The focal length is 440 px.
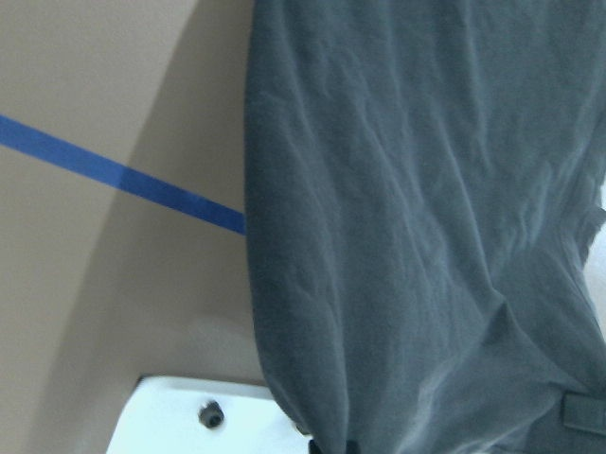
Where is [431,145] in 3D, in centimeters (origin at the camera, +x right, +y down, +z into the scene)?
(6.9, -4.5, 23.7)

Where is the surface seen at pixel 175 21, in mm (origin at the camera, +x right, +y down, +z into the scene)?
(-52, -85, 179)

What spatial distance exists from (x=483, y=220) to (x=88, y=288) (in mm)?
222

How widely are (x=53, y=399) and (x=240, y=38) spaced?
17.6cm

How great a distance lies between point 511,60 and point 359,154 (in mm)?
145

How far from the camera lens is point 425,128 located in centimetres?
23.5

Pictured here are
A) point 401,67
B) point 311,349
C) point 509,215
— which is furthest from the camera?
point 509,215

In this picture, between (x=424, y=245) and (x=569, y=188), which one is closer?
(x=424, y=245)

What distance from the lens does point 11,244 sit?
166mm

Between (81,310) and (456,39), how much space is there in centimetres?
22.9

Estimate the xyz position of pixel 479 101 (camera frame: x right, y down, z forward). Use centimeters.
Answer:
(10.3, -7.5, 25.7)

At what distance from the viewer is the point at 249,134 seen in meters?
0.180

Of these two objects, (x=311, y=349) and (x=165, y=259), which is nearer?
(x=311, y=349)

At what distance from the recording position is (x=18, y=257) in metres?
0.169

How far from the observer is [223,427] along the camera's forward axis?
23.2 centimetres

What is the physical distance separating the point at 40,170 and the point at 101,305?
61 mm

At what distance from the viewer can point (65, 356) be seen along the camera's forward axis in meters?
0.186

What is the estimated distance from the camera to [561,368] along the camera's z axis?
295mm

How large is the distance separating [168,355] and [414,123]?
169mm

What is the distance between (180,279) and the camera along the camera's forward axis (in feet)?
0.672

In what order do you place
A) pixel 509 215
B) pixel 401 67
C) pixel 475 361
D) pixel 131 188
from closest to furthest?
pixel 131 188
pixel 401 67
pixel 475 361
pixel 509 215

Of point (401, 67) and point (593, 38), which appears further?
point (593, 38)

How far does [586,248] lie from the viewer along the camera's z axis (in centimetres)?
35.6
